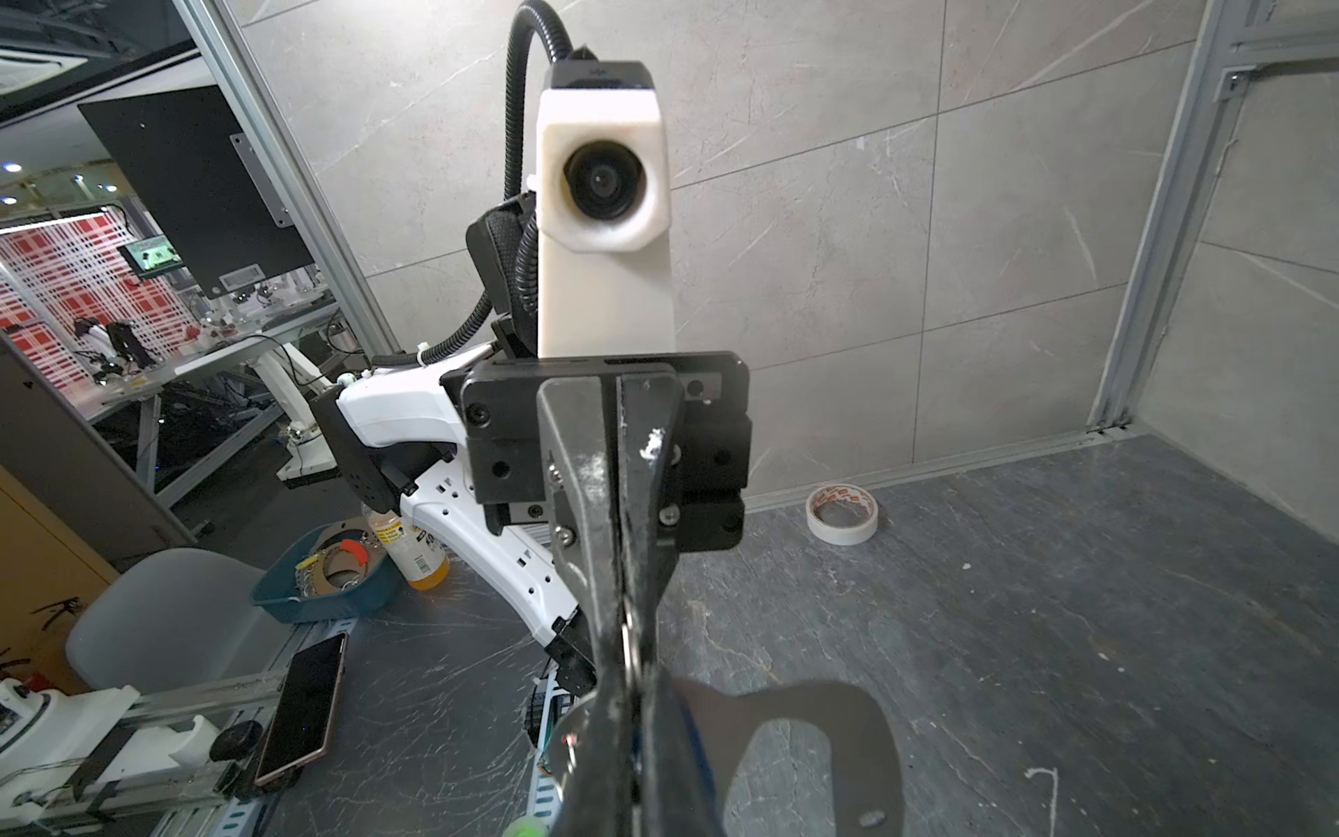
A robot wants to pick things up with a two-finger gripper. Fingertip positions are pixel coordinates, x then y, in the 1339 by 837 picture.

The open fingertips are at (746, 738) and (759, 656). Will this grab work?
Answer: No

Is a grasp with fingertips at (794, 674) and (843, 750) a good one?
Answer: Yes

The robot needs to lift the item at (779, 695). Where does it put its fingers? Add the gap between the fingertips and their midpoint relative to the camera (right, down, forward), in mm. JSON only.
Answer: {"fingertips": [[816, 673], [823, 759]], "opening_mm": 78, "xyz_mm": [179, 272, 463]}

